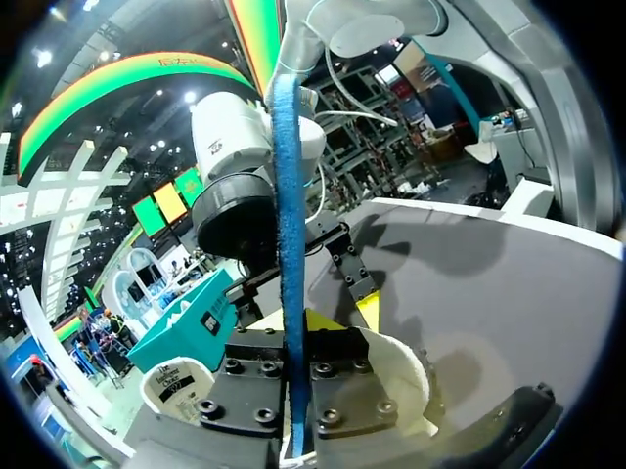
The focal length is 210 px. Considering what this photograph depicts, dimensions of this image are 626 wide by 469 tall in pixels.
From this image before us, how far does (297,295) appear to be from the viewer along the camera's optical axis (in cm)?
7.5

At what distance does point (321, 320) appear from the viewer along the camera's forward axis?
0.095m

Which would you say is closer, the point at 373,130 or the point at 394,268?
the point at 394,268

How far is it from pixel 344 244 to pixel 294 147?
0.377ft

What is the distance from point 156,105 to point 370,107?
4.964 metres

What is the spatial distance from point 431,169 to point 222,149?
2.965 meters

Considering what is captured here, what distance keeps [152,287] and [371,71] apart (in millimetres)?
6948

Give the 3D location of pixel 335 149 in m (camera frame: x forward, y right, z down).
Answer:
(2.212, 0.345, -0.970)

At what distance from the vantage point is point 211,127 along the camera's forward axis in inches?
8.20

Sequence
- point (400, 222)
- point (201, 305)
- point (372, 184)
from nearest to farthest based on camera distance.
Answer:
point (201, 305), point (400, 222), point (372, 184)

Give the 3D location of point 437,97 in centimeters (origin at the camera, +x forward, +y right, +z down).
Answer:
(309.5, 288.9, -299.8)

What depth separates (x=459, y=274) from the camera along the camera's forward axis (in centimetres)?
22.5

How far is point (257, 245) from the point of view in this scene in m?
0.171

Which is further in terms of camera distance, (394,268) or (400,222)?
(400,222)

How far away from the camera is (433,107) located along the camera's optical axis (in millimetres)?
3356

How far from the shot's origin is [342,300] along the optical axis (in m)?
0.362

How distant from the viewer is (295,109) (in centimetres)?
6.4

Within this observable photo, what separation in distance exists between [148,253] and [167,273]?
34.78 inches

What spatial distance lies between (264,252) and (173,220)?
7.266 meters

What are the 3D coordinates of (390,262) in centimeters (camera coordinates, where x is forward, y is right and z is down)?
(37.4, 16.4, 5.5)

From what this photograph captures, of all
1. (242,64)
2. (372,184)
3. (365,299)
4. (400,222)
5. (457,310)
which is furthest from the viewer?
(242,64)

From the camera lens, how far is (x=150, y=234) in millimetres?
5654
